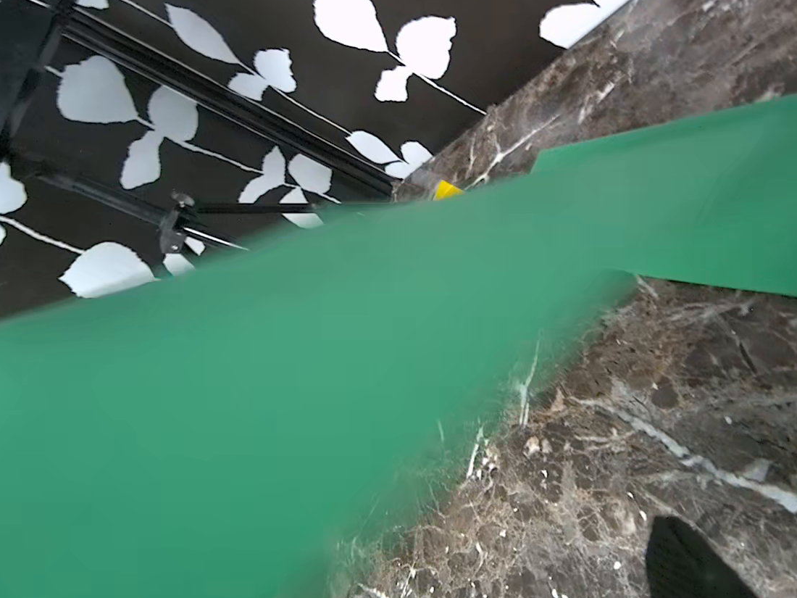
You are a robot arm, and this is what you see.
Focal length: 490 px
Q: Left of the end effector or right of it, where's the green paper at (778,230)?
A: right
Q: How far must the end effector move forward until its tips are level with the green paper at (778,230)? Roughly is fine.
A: ~6 inches
